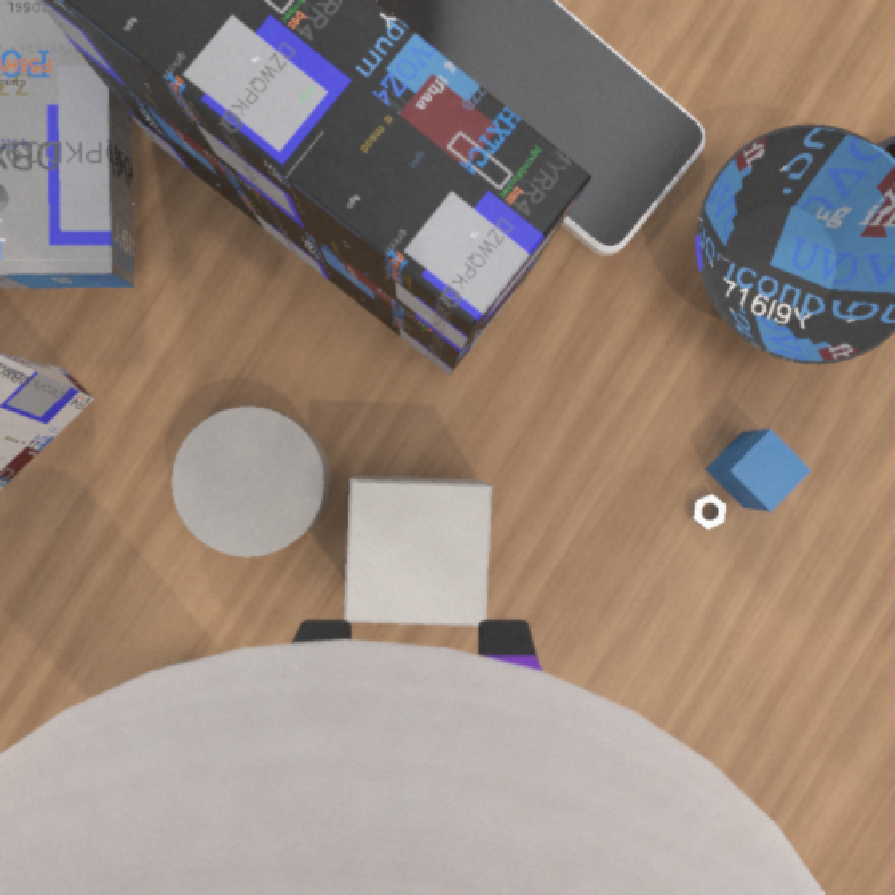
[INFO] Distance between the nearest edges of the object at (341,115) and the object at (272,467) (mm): 56
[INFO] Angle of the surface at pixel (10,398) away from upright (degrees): 19
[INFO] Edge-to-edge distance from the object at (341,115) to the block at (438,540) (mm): 45
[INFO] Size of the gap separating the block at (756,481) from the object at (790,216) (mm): 28
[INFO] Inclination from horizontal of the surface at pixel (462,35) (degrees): 0
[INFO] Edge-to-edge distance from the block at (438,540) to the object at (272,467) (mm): 13
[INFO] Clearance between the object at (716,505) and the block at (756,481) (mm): 7
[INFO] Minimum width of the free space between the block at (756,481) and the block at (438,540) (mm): 101
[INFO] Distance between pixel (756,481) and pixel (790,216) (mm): 119
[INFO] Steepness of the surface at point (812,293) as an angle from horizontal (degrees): 0
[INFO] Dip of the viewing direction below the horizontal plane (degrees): 87
